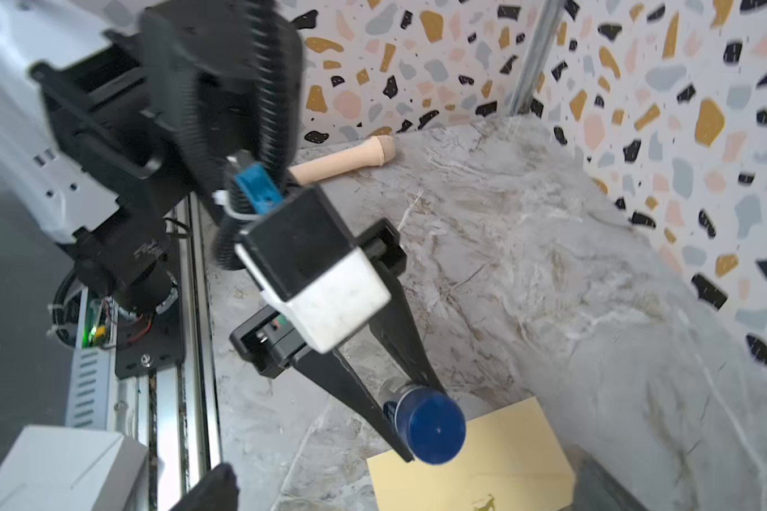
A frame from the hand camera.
Input: How far is the plain tan paper envelope in front of your fingers, counting only the gripper's forward direction?
Output: ~18.8 cm.
Input: If I wanted my jaws lined up with the plain tan paper envelope, how far would I slide sideways?
Output: 4.9 cm right.
Input: Estimate the left/right move needed to align the gripper with the blue cap.
Output: 1.1 cm right.
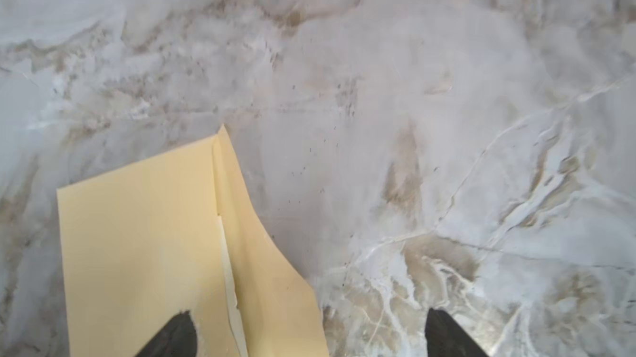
Input: How far is the tan kraft-paper envelope in front of your fingers, counting only the gripper's forward direction?
Output: ~10.6 cm.
Input: If I wanted my jaws lined up with the tan kraft-paper envelope, how far would I slide sideways?
Output: 10.3 cm left.
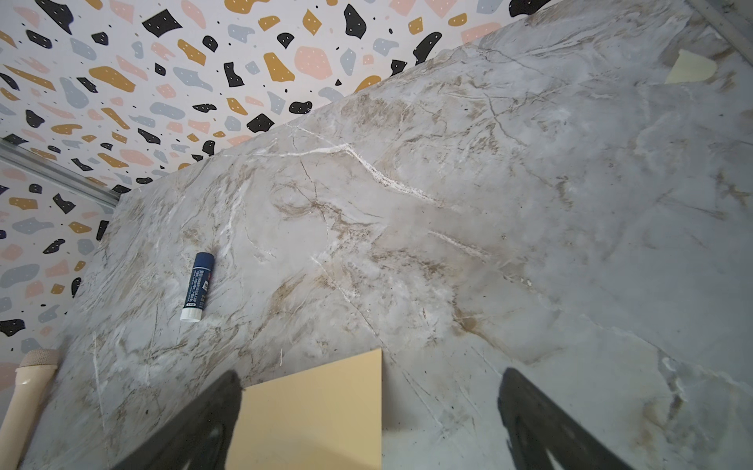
Input: How far is the blue-and-white glue stick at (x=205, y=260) in front of your fingers, counting only the gripper's forward direction?
Output: ~29.6 cm.
Input: If I wanted my jaws lined up with the blue-and-white glue stick, how far would I slide sideways?
Output: 25.7 cm left.
